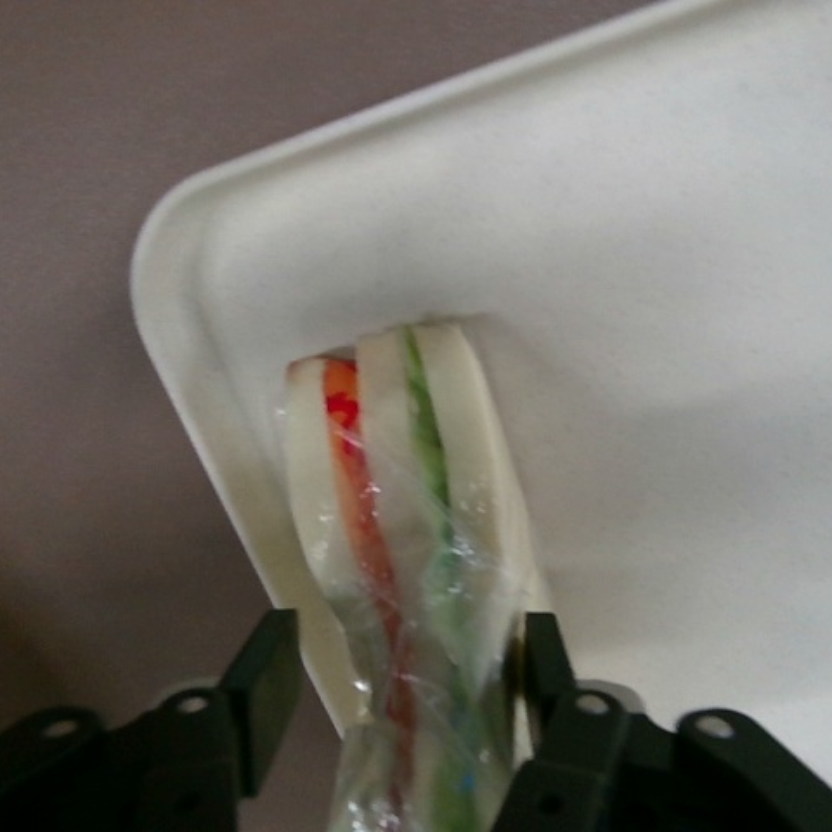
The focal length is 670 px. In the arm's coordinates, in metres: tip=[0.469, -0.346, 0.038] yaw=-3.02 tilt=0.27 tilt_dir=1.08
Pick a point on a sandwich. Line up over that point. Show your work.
Sandwich: pixel (408, 503)
Where the gripper would land: (414, 640)
Error right in the picture ≈ 0.001 m
Error up in the picture ≈ 0.040 m
Picture right, in the arm's axes = (cos(yaw), sin(yaw)) = (cos(-3.02), sin(-3.02)) = (-0.993, -0.121)
Picture up, in the arm's axes = (-sin(yaw), cos(yaw)) = (0.121, -0.993)
Move = error right × picture right + error up × picture up = 0.001 × (-0.993, -0.121) + 0.040 × (0.121, -0.993) = (0.004, -0.040) m
New position = tip + move = (0.469, -0.346) + (0.004, -0.040) = (0.473, -0.386) m
Distance to move = √(0.004² + (-0.040)²) = 0.040 m
Already lined up (within 0.02 m)? 0.040 ≥ 0.02, so no
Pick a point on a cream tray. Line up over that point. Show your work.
Cream tray: pixel (737, 260)
Where the gripper would land: (414, 640)
Error right in the picture ≈ 0.071 m
Error up in the picture ≈ 0.087 m
Picture right, in the arm's axes = (cos(yaw), sin(yaw)) = (cos(-3.02), sin(-3.02)) = (-0.993, -0.121)
Picture up, in the arm's axes = (-sin(yaw), cos(yaw)) = (0.121, -0.993)
Move = error right × picture right + error up × picture up = 0.071 × (-0.993, -0.121) + 0.087 × (0.121, -0.993) = (-0.060, -0.095) m
New position = tip + move = (0.469, -0.346) + (-0.060, -0.095) = (0.409, -0.441) m
Distance to move = √((-0.060)² + (-0.095)²) = 0.112 m
Already lined up (within 0.02 m)? 0.112 ≥ 0.02, so no
